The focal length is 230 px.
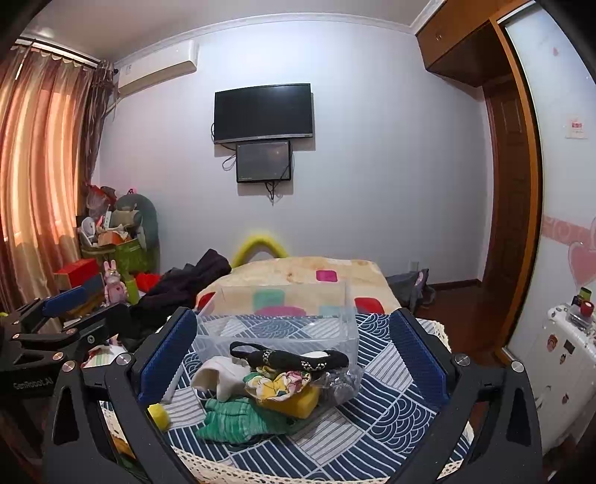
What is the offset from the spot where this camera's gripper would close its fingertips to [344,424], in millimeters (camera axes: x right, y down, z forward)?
(64, 182, 88)

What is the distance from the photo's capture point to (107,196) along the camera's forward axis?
4.946ft

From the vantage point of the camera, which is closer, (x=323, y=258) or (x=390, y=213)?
(x=323, y=258)

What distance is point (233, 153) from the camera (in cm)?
158.6

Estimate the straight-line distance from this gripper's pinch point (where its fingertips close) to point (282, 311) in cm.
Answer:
33.7

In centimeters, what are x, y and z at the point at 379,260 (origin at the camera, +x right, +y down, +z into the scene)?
(70.2, 9.9, 176.1)

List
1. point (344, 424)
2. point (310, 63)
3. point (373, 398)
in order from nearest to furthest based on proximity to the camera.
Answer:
point (344, 424) → point (373, 398) → point (310, 63)

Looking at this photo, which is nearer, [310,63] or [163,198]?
[310,63]

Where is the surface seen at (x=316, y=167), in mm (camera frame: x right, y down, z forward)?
(177, -582, 1596)

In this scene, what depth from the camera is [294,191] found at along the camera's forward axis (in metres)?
1.648

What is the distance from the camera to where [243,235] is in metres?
1.740

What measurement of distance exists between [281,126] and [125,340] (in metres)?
1.556

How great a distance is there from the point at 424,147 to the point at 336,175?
2.619 ft

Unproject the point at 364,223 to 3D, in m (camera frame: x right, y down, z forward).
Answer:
(0.554, -0.187, 1.689)

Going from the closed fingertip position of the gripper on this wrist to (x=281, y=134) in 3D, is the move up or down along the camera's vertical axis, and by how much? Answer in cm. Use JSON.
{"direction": "up", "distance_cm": 82.5}

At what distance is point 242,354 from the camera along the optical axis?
0.926ft

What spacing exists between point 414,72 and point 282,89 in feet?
3.838

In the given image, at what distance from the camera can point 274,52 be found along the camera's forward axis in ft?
4.434

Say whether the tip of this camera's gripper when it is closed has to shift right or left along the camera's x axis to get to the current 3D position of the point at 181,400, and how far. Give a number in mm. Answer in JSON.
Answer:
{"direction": "left", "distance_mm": 164}

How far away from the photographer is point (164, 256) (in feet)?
5.902

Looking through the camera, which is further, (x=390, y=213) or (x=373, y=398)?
(x=390, y=213)

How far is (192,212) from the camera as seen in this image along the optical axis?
1.703m

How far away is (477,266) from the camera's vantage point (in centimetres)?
175.1

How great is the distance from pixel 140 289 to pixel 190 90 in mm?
1576

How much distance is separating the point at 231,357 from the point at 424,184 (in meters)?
1.854

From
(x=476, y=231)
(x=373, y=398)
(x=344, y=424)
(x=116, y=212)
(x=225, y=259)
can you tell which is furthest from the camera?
(x=476, y=231)

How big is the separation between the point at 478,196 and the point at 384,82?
1.314m
